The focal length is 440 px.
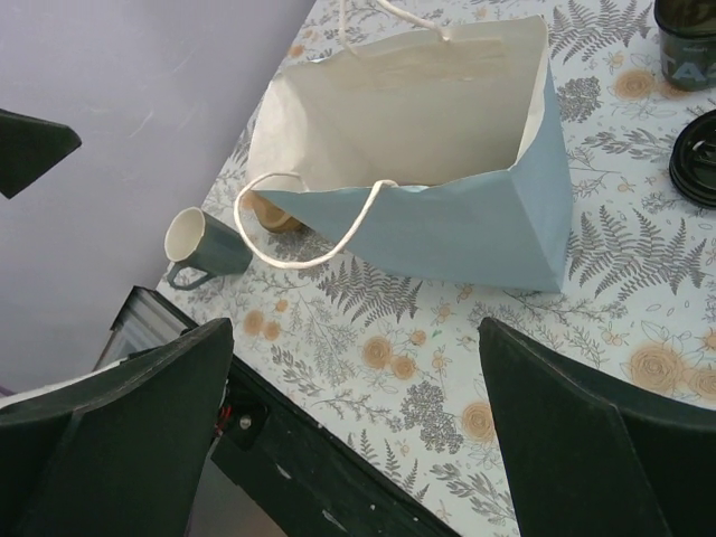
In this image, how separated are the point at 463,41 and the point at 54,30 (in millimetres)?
599

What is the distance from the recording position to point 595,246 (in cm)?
45.9

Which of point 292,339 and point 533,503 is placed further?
point 292,339

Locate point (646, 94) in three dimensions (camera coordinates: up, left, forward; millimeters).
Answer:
(198, -318, 480)

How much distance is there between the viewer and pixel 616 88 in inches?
19.60

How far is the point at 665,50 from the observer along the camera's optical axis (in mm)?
423

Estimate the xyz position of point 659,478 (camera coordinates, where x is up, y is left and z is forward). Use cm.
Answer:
(-2.8, -4.2, 6.0)

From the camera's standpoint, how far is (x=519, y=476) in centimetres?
11.2

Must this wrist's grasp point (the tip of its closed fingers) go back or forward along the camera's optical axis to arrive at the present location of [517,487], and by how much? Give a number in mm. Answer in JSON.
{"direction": "back", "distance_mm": 35}

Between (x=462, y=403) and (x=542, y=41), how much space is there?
0.353 metres

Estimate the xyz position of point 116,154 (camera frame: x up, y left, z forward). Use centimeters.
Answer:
(19.3, 39.4, 71.0)

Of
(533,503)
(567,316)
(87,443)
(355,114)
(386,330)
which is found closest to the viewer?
(87,443)

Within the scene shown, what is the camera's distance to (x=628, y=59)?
502mm

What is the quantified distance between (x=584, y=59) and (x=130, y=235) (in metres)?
0.748

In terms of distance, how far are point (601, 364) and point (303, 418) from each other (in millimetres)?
355

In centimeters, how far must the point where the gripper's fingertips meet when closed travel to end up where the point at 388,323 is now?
40.6

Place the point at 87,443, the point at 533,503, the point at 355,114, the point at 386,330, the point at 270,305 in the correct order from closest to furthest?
the point at 87,443
the point at 533,503
the point at 355,114
the point at 386,330
the point at 270,305

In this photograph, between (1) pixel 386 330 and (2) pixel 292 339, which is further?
(2) pixel 292 339

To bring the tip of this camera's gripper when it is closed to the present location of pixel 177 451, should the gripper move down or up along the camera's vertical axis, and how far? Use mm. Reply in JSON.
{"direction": "down", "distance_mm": 24}

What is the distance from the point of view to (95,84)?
0.653 meters

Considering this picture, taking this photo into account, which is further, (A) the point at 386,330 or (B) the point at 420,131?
(A) the point at 386,330

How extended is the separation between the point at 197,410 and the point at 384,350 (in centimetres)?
43.6

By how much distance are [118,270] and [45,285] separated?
0.368 ft

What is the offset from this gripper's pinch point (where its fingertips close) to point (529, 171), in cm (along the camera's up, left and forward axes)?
(8.1, -10.6, 11.9)

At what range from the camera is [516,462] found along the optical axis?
11.5cm

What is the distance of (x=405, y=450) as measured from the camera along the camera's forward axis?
0.492 meters

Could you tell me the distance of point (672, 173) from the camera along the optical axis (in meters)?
0.414
